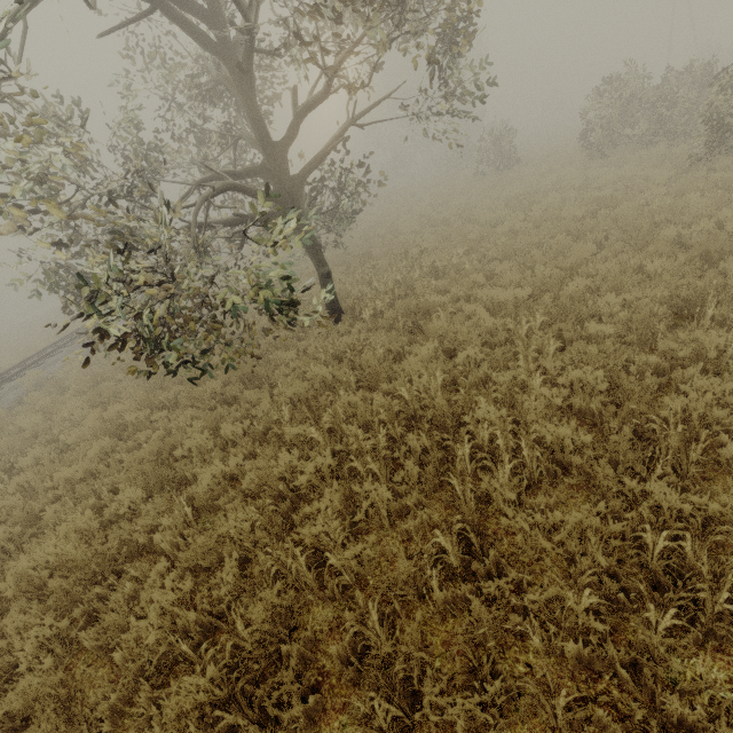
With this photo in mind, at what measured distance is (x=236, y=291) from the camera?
534 centimetres

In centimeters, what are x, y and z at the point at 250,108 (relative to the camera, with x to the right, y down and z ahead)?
(-261, -581, 824)

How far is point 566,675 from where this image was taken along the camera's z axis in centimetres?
283

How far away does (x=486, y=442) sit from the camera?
4.66 metres

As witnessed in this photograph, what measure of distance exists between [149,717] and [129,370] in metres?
3.73

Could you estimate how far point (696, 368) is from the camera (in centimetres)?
454

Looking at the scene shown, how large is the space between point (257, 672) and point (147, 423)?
6.68m

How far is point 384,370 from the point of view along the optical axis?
269 inches

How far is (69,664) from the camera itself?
4234 millimetres

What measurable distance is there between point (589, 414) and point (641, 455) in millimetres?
1050

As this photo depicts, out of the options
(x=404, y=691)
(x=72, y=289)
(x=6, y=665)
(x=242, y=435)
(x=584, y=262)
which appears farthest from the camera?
(x=72, y=289)

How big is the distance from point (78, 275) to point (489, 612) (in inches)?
208

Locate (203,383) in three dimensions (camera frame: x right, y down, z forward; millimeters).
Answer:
(-4126, 420, 9266)

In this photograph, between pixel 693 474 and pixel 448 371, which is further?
pixel 448 371

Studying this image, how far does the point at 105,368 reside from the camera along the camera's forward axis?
12.8 metres

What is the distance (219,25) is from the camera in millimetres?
7531

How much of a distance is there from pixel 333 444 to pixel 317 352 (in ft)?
12.5

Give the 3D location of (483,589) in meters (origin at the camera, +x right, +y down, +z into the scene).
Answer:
(1.02, 1.94, 3.19)

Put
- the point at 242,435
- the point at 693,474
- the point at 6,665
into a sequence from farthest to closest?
the point at 242,435 > the point at 6,665 > the point at 693,474

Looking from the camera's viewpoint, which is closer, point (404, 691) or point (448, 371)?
point (404, 691)

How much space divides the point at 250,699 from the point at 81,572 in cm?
324
